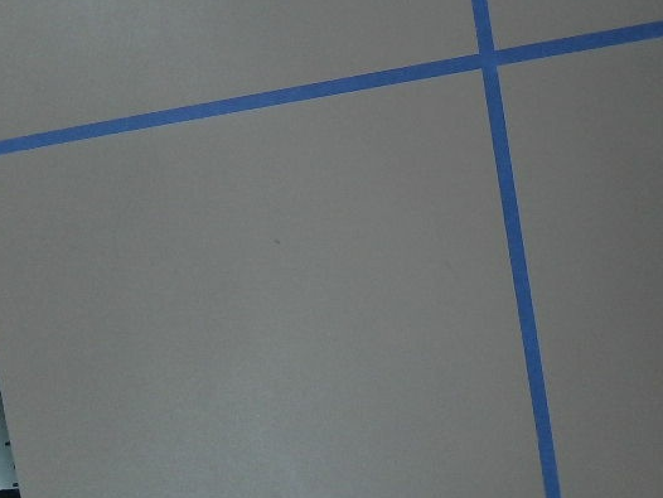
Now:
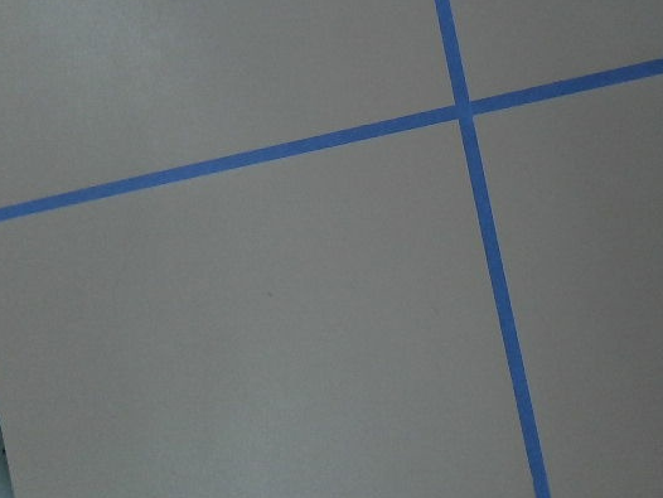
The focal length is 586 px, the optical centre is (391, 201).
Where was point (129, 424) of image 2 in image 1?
[128, 369]
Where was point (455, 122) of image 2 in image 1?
[478, 72]
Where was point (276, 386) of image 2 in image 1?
[281, 336]
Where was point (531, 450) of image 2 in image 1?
[538, 411]
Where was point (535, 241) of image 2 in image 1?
[554, 199]
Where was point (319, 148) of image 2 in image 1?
[334, 93]
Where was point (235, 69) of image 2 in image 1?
[249, 6]
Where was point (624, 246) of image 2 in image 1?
[646, 208]
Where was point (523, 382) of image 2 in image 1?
[534, 342]
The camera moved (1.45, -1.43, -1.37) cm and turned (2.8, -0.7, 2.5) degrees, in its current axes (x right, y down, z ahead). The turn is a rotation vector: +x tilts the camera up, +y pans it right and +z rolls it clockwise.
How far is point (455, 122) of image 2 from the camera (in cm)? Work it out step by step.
Same point in image 1: (478, 72)
Lens distortion: small
With the camera's turn undone = (478, 72) rotated by (-2.8, 0.7, -2.5) degrees = (479, 98)
Shift in x = 479 - 455 = 24 px
Pixels from centre = 479 - 391 = 88 px
Depth = (focal length * move right - pixels from centre * move ahead) / shift = (586 * 1.45 - 88 * (-1.37)) / 24 = (849.7 - (-120.56)) / 24 = 970.26 / 24 = 40.4 cm
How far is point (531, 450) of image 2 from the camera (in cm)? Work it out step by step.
Same point in image 1: (538, 411)
Lens distortion: small
With the camera's turn undone = (538, 411) rotated by (-2.8, 0.7, -2.5) degrees = (558, 438)
Shift in x = 558 - 531 = 27 px
Pixels from centre = 558 - 391 = 167 px
Depth = (focal length * move right - pixels from centre * move ahead) / shift = (586 * 1.45 - 167 * (-1.37)) / 27 = (849.7 - (-228.79)) / 27 = 1078.49 / 27 = 39.9 cm
